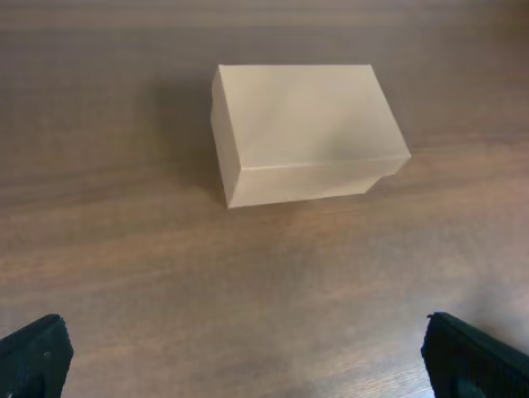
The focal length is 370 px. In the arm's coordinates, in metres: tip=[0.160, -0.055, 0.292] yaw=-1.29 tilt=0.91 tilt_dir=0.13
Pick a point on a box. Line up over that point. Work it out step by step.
Box: pixel (307, 134)
Where the gripper would land: (189, 364)
Error right in the picture ~ 0.100 m
Error up in the picture ~ 0.222 m
Picture right, in the arm's axes = (cos(yaw), sin(yaw)) = (cos(-1.29), sin(-1.29)) = (0.277, -0.961)
Picture up, in the arm's axes = (-sin(yaw), cos(yaw)) = (0.961, 0.277)
Move = error right * picture right + error up * picture up = 0.100 * (0.277, -0.961) + 0.222 * (0.961, 0.277) = (0.241, -0.035) m
Target = tip + move = (0.160, -0.055) + (0.241, -0.035) = (0.401, -0.090) m
Distance to move = sqrt(0.241**2 + (-0.035)**2) = 0.244 m
Lined up to begin with (within 0.02 m)? 0.244 >= 0.02, so no
